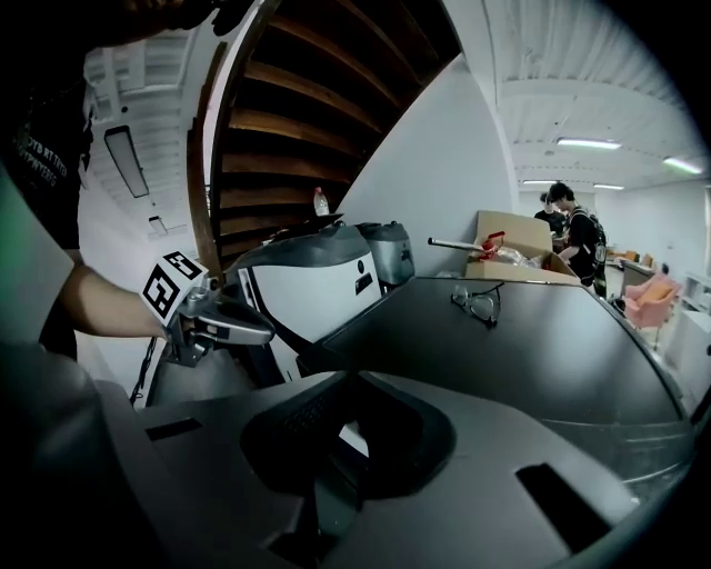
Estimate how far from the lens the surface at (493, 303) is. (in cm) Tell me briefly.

The z-distance from the camera to the surface at (493, 303) is 31.5 cm.

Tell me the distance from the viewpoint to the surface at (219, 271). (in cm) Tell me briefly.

The z-distance from the camera to the surface at (219, 271) is 114.0 cm.

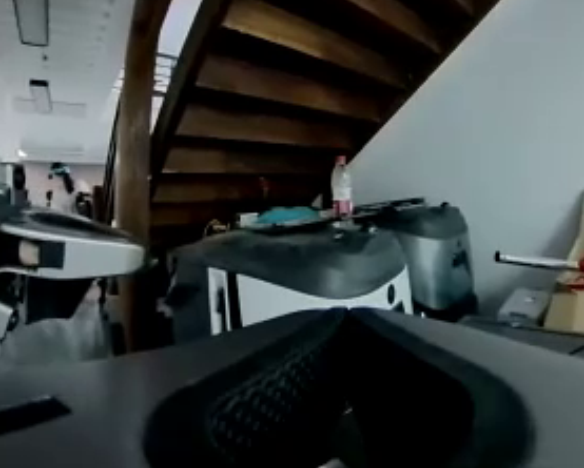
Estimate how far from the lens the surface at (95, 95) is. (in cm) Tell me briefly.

The z-distance from the camera to the surface at (95, 95) is 355.5 cm.

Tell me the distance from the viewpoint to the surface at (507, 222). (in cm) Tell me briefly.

The z-distance from the camera to the surface at (507, 222) is 143.3 cm.

